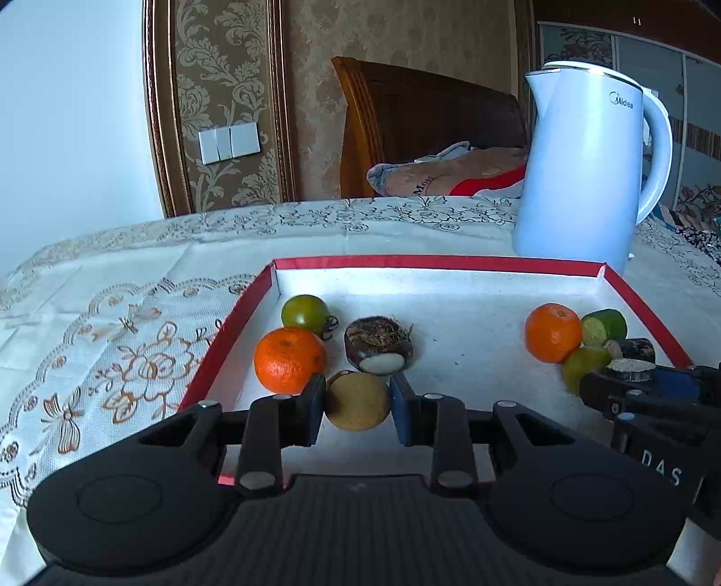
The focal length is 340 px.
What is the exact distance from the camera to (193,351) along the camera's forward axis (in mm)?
237

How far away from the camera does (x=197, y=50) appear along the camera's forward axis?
0.614m

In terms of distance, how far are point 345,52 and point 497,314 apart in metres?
1.176

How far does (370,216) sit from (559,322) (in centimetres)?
32.9

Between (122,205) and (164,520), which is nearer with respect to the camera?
(164,520)

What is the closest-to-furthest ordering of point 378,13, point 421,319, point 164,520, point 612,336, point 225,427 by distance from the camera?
point 164,520 < point 225,427 < point 612,336 < point 421,319 < point 378,13

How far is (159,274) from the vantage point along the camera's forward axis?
0.349 m

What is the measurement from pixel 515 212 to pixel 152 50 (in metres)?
0.875

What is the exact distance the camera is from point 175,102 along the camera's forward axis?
2.102 feet

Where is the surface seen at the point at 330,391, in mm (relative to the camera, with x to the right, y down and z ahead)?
(-11, 39, 139)

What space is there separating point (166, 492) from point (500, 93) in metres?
2.455

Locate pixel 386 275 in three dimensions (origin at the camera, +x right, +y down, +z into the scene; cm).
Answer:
(2.5, -2.1, 28.2)

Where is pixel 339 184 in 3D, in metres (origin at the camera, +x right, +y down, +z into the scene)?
(-0.061, -0.424, 1.192)

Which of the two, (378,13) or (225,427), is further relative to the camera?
(378,13)

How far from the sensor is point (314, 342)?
20.0 cm

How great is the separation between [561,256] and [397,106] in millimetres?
1068

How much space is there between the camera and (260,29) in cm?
70.3

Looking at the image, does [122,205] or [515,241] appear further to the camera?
[122,205]

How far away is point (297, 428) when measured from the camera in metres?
0.104

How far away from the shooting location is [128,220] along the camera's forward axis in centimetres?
71.8

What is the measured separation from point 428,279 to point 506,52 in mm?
2623

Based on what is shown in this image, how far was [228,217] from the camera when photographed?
0.504 meters

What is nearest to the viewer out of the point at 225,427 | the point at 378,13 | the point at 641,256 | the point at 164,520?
the point at 164,520
